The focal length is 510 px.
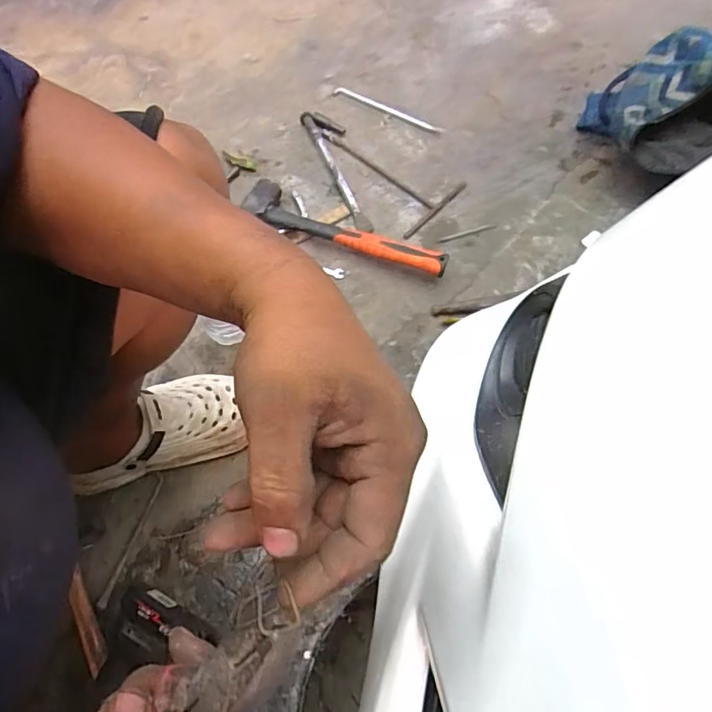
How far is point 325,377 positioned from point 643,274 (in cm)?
27.9

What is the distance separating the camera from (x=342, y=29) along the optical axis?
125.1cm

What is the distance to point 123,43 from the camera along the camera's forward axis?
1139 millimetres

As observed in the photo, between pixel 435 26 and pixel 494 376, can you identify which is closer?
pixel 494 376

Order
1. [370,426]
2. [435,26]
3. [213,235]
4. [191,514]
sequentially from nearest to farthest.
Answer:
[370,426] < [213,235] < [191,514] < [435,26]

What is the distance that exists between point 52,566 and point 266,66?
115.4 centimetres

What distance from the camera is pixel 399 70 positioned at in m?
1.184

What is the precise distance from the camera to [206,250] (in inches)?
9.93

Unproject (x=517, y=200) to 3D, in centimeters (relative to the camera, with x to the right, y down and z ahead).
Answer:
(31.1, -31.0, 104.9)

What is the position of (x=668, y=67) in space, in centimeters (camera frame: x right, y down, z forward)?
(56.8, -53.5, 100.6)

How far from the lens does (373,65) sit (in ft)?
3.881

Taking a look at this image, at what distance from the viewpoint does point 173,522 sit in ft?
2.355

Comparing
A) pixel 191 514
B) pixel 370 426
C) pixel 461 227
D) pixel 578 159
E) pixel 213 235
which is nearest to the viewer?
pixel 370 426

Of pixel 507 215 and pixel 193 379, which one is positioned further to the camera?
pixel 507 215

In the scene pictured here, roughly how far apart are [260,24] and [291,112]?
1.392ft

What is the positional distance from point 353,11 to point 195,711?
1516 millimetres

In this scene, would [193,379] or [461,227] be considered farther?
[461,227]

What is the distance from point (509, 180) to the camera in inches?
42.07

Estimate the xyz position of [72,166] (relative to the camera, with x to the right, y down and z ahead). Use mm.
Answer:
(-158, -105, 265)

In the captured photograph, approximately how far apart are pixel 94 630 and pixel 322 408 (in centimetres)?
61.3

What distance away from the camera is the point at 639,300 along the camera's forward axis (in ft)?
1.246

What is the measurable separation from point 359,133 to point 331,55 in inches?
10.34

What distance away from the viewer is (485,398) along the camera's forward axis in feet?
1.663
